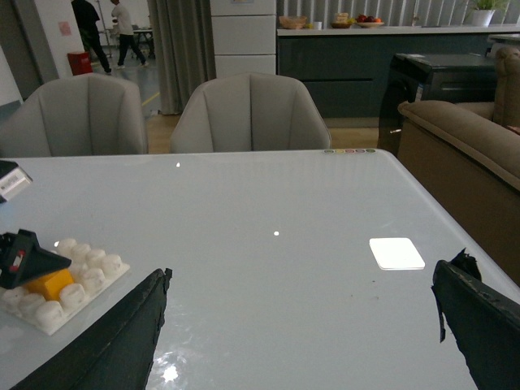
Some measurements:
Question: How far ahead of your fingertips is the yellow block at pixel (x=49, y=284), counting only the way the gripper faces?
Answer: 203 mm

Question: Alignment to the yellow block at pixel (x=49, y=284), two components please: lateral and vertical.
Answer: Left: 260 mm, down: 211 mm

